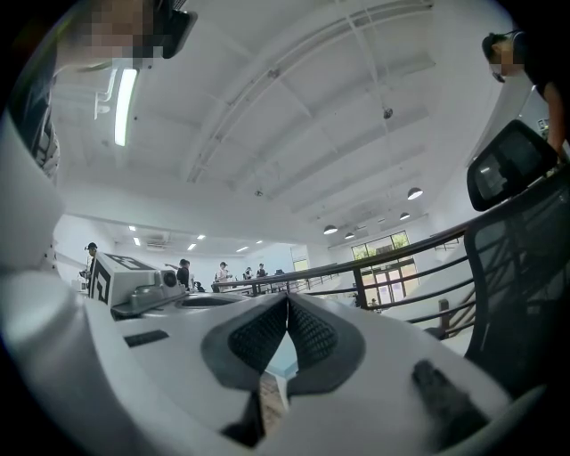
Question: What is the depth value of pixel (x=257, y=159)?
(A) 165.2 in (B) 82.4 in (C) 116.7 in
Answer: (C) 116.7 in

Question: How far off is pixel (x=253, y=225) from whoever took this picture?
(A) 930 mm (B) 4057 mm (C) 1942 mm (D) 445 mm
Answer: (B) 4057 mm

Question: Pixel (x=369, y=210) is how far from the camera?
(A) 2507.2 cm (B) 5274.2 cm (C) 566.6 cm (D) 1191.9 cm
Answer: (C) 566.6 cm

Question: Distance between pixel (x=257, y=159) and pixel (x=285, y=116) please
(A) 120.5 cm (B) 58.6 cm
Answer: (A) 120.5 cm

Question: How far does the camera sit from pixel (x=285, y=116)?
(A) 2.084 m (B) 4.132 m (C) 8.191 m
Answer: (A) 2.084 m

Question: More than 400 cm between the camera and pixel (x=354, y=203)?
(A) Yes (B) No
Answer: (A) Yes

